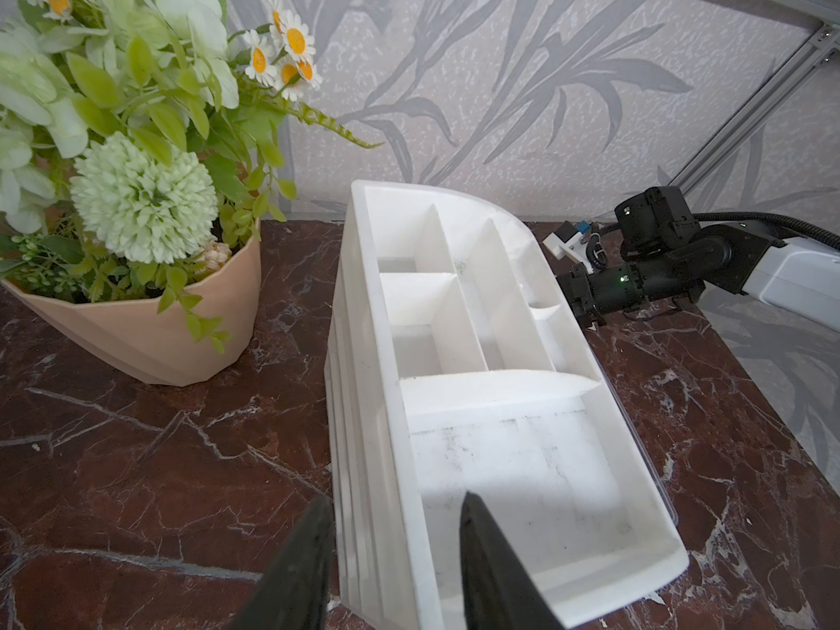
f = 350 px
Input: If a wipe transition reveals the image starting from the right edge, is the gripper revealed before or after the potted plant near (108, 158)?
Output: before
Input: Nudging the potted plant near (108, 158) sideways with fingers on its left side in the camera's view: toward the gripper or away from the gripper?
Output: toward the gripper
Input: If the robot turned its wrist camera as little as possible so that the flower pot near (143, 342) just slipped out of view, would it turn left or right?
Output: right
